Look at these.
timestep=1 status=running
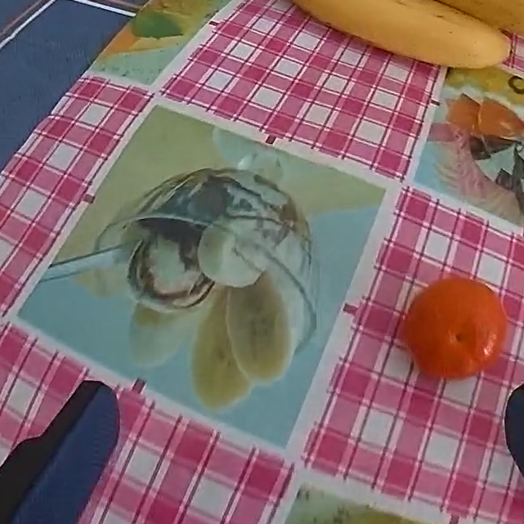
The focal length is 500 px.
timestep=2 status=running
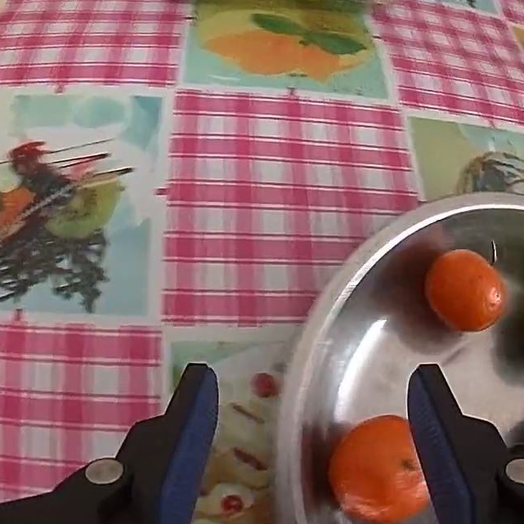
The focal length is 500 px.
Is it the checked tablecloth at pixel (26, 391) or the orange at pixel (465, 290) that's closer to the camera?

The checked tablecloth.

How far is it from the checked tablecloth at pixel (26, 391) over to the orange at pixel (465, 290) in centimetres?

18.5 cm.

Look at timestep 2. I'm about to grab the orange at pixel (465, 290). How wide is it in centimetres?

3.9 cm.

